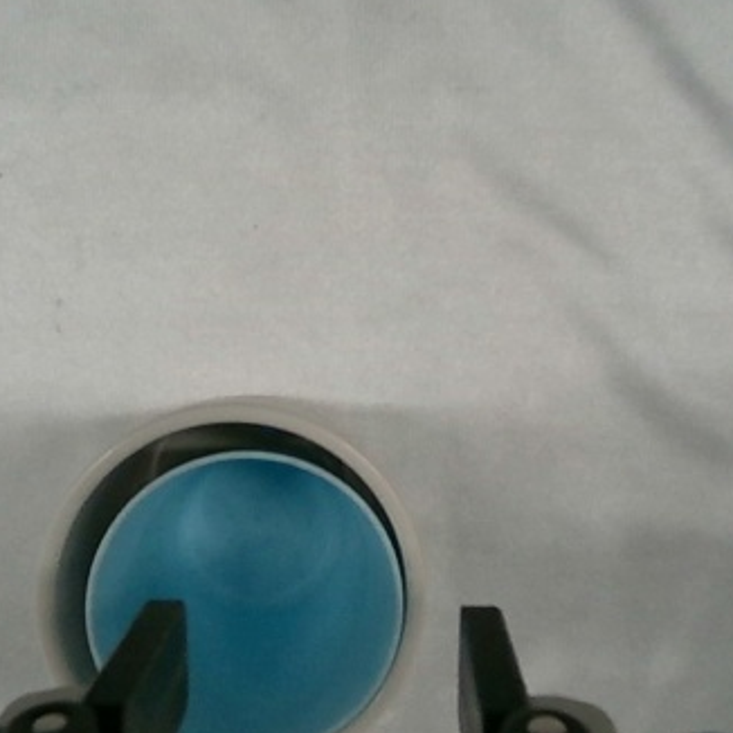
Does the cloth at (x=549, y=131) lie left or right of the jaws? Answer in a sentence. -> Horizontally, the cloth at (x=549, y=131) is offset from the gripper to the right.
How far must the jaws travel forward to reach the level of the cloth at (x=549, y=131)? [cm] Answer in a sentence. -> The cloth at (x=549, y=131) lies ahead of the gripper tips, along the gripper axis, by 14.8 cm.
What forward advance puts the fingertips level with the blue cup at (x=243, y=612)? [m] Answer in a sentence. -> Ignoring sideways offset, the blue cup at (x=243, y=612) is ahead of the fingertips along the tool axis by 0.075 m.
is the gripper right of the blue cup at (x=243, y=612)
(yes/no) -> yes
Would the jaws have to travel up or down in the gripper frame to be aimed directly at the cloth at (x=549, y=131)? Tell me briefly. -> Go up.
